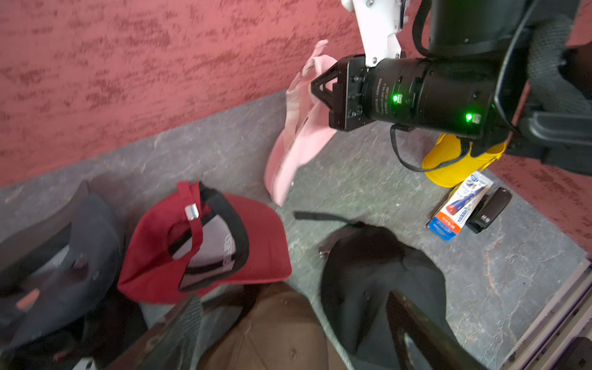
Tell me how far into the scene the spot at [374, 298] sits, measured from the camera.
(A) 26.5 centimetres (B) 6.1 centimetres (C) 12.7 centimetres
(A)
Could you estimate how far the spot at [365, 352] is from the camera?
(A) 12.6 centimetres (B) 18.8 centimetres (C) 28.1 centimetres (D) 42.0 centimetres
(C)
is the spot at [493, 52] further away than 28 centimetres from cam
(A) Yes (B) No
(B)
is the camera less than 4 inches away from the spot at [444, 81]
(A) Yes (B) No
(B)
